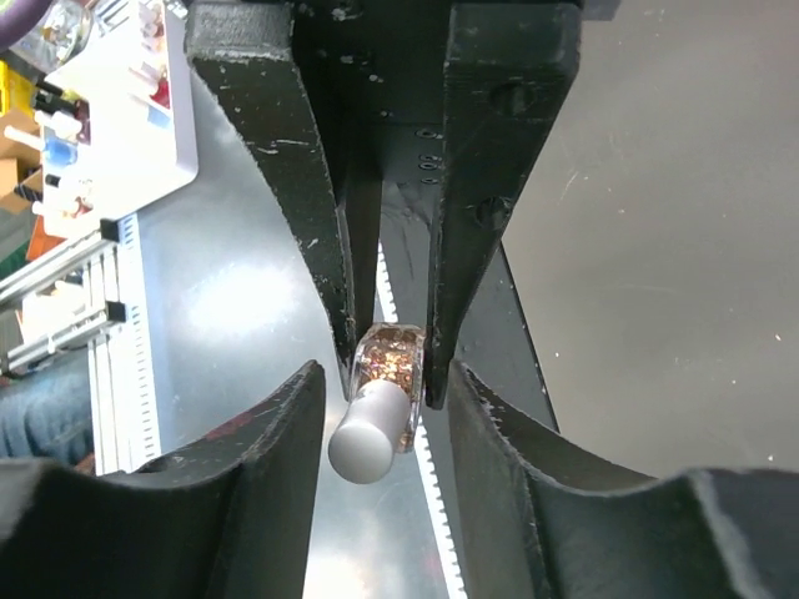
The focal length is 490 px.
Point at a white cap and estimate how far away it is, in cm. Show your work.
Location: (365, 442)
Opposite edges: (341, 421), (397, 441)
Apparent span = sqrt((397 - 341)^2 + (441 - 421)^2) = 59 px
Physical span ≈ 1.4 cm
Depth = focal length * physical span / apparent span = 490 * 1.4 / 59 = 11.6 cm
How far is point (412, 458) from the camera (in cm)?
45.0
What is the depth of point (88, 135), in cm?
70.4
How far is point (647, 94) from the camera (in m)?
0.406
